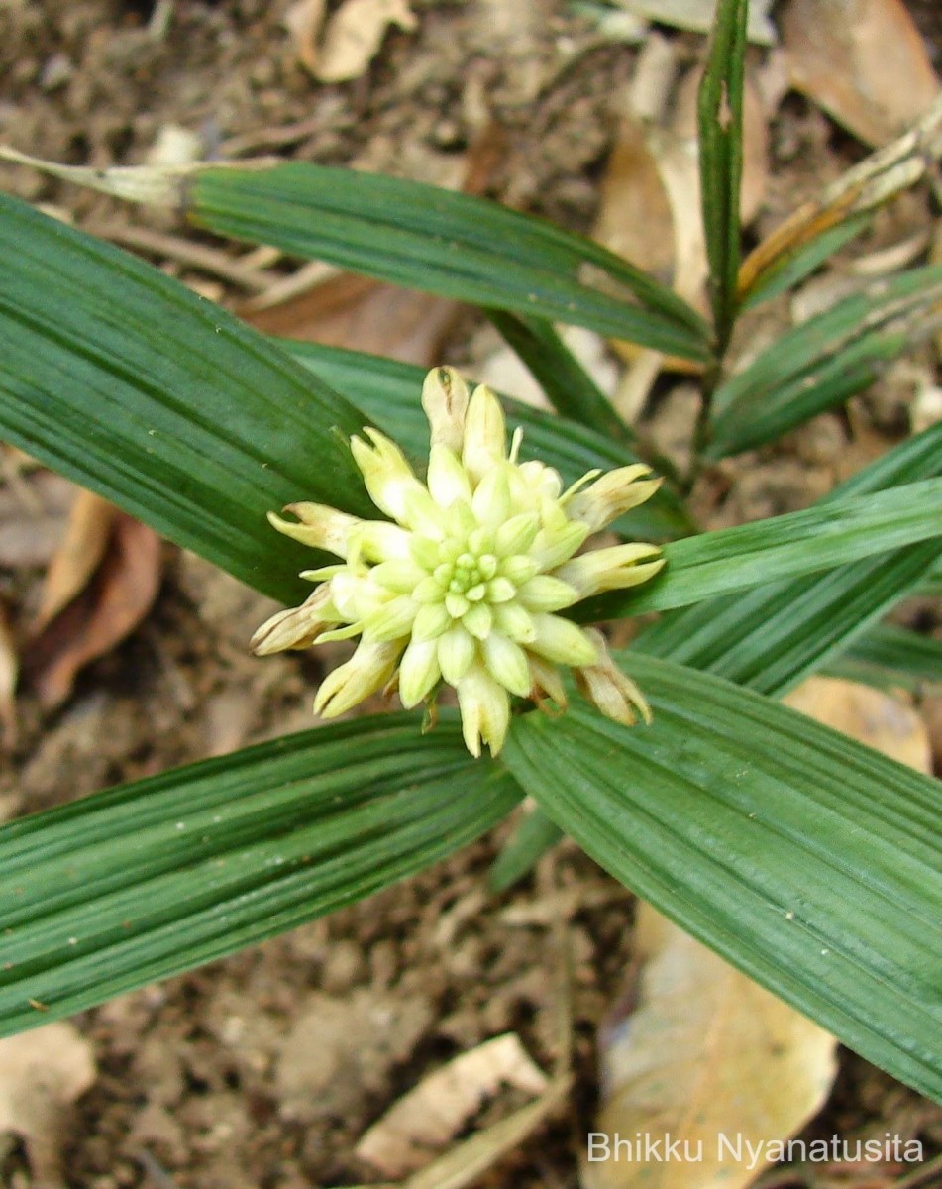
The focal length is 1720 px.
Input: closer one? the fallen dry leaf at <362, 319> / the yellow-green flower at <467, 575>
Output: The yellow-green flower is nearer the lens.
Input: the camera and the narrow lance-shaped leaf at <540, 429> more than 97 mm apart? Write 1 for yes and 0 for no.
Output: 1
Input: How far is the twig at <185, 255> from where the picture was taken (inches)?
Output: That's 10.3 in.
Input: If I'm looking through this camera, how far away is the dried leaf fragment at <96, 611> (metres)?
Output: I'd estimate 0.246 m.
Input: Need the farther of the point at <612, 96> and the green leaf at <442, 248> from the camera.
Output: I'd go with the point at <612, 96>.
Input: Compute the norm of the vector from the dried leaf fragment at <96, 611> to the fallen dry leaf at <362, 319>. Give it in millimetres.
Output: Approximately 57 mm.
